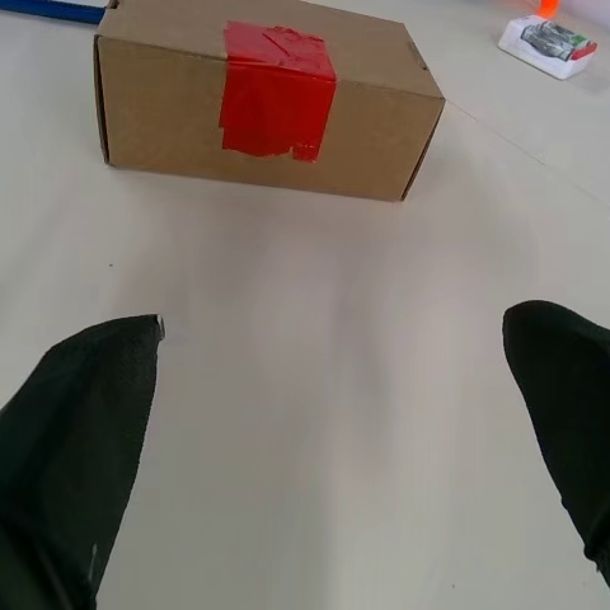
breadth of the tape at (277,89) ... 4.7 cm.
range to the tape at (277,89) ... 21.6 cm.
